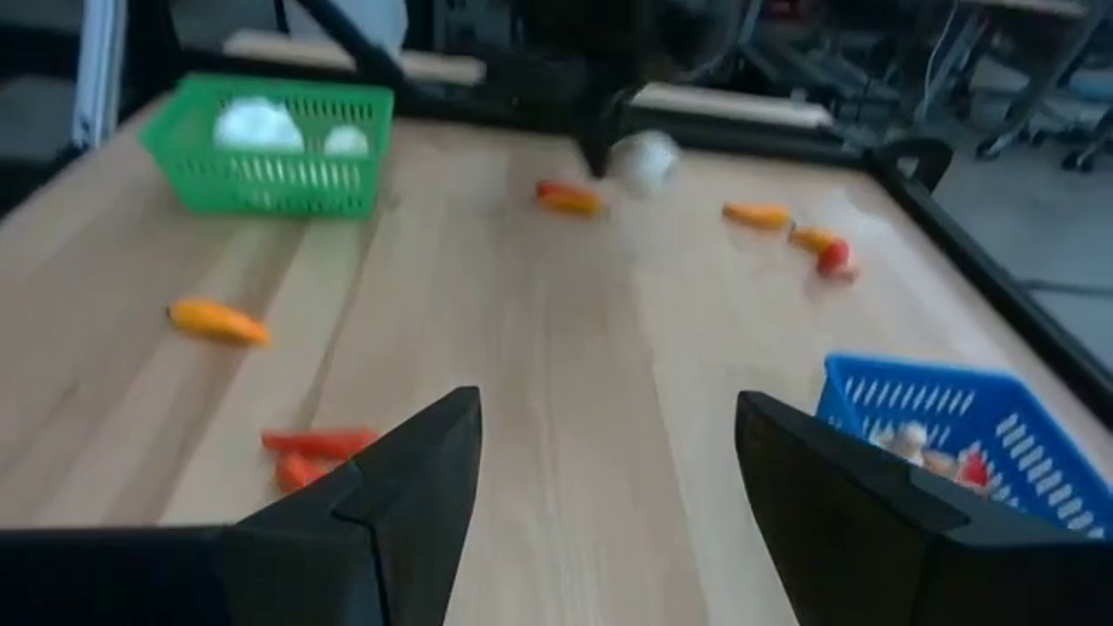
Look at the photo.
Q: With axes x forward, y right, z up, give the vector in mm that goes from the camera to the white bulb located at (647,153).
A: (398, 62, 114)
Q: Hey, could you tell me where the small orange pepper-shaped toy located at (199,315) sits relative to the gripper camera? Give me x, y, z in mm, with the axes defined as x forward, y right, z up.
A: (310, -201, 0)
